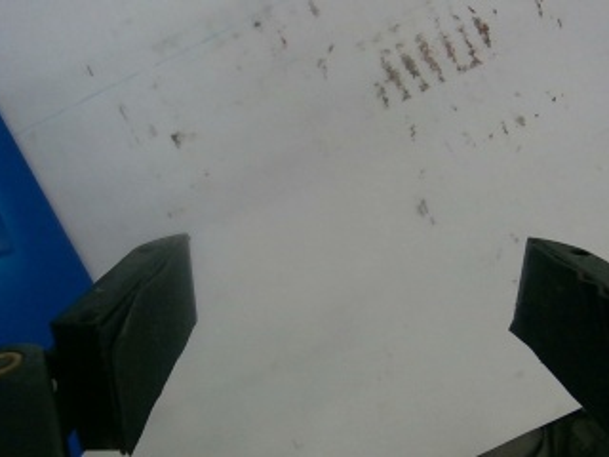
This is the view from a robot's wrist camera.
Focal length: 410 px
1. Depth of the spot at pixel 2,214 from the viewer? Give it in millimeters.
191mm
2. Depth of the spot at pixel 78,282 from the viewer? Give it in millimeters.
224mm
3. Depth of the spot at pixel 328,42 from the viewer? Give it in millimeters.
226mm
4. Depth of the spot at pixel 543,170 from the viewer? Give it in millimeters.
239mm
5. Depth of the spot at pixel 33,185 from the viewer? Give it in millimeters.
223mm
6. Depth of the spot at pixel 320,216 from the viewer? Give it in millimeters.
238mm
